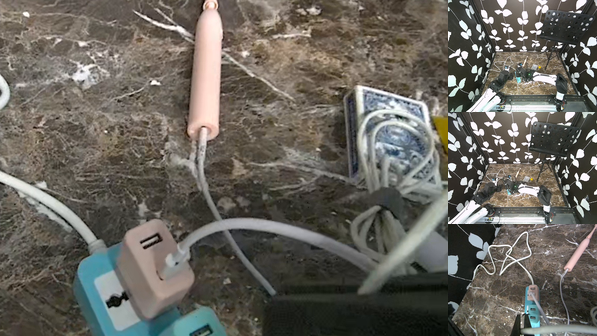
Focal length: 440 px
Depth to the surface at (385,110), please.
In this image, the depth of the surface at (385,110) is roughly 44.6 cm.
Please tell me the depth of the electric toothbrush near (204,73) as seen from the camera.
Seen from the camera, the electric toothbrush near (204,73) lies at a depth of 40.1 cm.
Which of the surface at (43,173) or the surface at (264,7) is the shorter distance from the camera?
Of the two, the surface at (43,173) and the surface at (264,7), the one nearest the camera is the surface at (43,173).
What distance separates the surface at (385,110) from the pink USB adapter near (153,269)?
The distance of the surface at (385,110) from the pink USB adapter near (153,269) is about 28.7 cm.
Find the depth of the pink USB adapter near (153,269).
The pink USB adapter near (153,269) appears at a camera distance of 23.2 cm.
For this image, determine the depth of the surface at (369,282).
From the viewpoint of this photo, the surface at (369,282) is 15.3 cm away.
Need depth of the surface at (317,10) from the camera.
The camera is separated from the surface at (317,10) by 53.0 cm.
